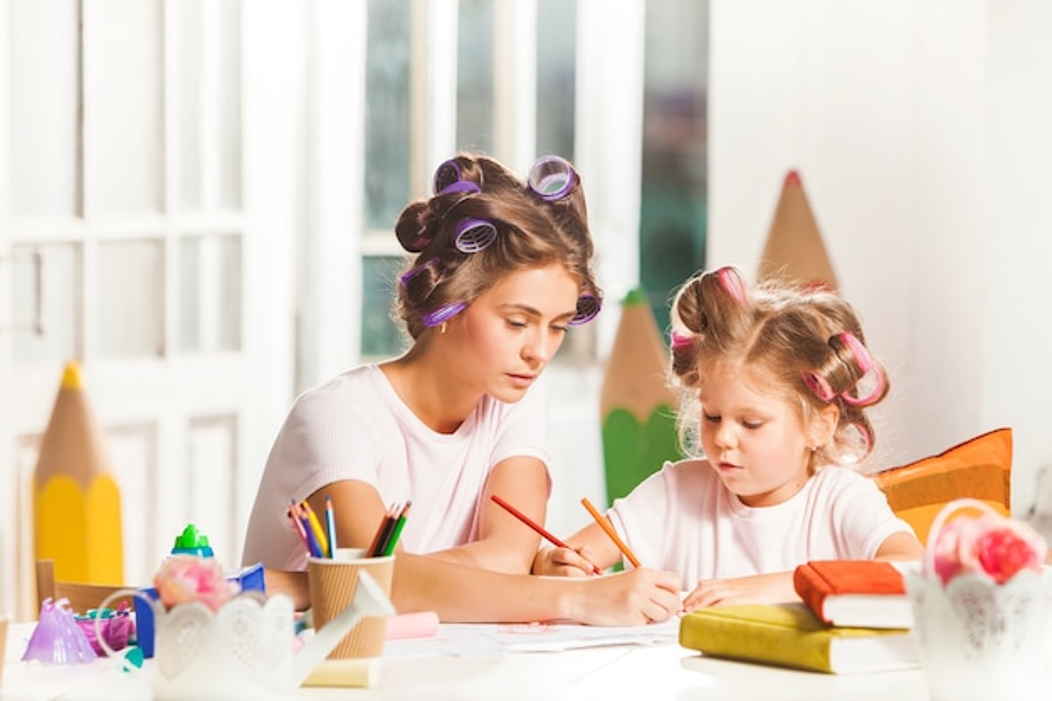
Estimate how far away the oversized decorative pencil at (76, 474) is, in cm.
519.0
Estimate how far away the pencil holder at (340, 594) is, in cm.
318.7
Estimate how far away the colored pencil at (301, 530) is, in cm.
321.9
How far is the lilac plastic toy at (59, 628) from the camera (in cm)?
325.5
